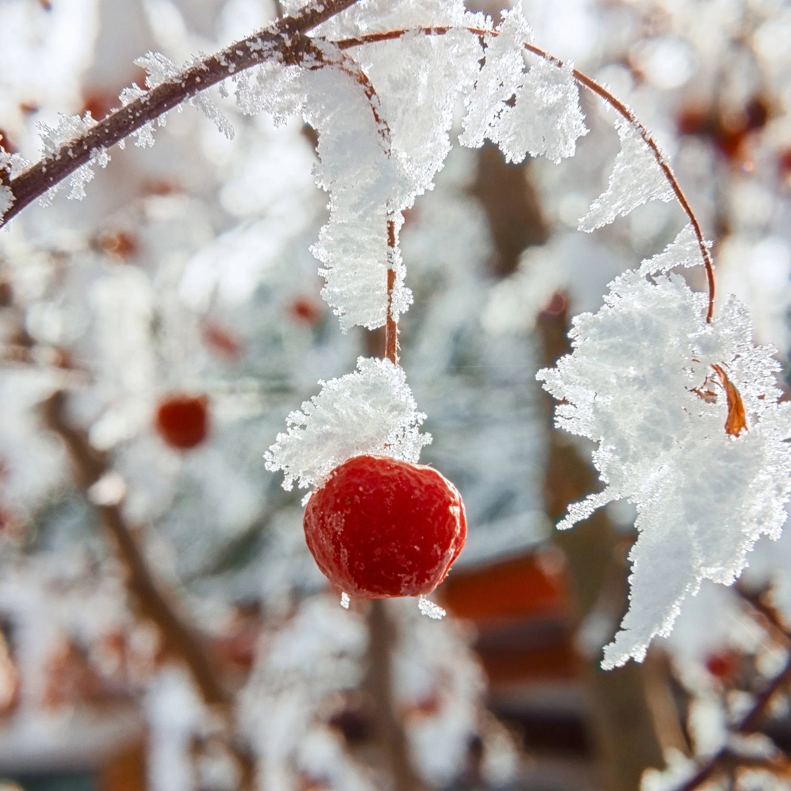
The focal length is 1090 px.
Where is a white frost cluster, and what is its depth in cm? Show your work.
Location: (369, 150)
Edges: (353, 325), (381, 43)
Span in the image = sqrt((381 - 353)**2 + (325 - 43)**2) = 283 px
True span ~ 1.8 cm
Distance from the camera = focal length * true span / span in the image = 1090 * 1.8 / 283 = 6.9 cm
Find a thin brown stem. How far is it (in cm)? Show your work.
Location: (594, 89)
Edges: (360, 35), (711, 260)
Span in the image = sqrt((711 - 360)**2 + (260 - 35)**2) = 417 px
True span ~ 2.6 cm
Distance from the camera = focal length * true span / span in the image = 1090 * 2.6 / 417 = 6.8 cm
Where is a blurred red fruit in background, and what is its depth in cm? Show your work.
Location: (183, 420)
Edges: (169, 445), (197, 395)
Span in the image = sqrt((197 - 169)**2 + (445 - 395)**2) = 57 px
True span ~ 1.3 cm
Distance from the camera = focal length * true span / span in the image = 1090 * 1.3 / 57 = 24.9 cm
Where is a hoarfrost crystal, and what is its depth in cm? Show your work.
Location: (350, 425)
Edges: (266, 468), (410, 393)
Span in the image = sqrt((410 - 266)**2 + (468 - 393)**2) = 162 px
True span ~ 1.1 cm
Distance from the camera = focal length * true span / span in the image = 1090 * 1.1 / 162 = 7.4 cm
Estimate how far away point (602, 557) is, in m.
0.192
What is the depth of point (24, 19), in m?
0.167
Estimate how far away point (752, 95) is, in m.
0.211
